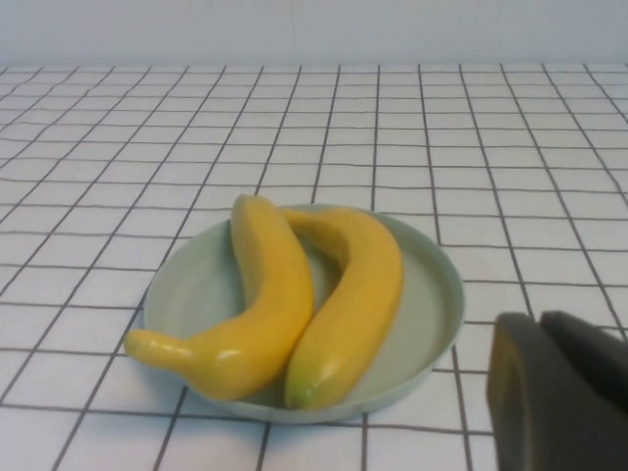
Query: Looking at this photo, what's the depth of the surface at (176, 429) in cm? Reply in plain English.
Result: About 31.9 cm.
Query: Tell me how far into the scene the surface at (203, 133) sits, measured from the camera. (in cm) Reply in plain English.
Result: About 63.9 cm.
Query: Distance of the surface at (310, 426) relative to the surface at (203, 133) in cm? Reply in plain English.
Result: About 40.6 cm apart.
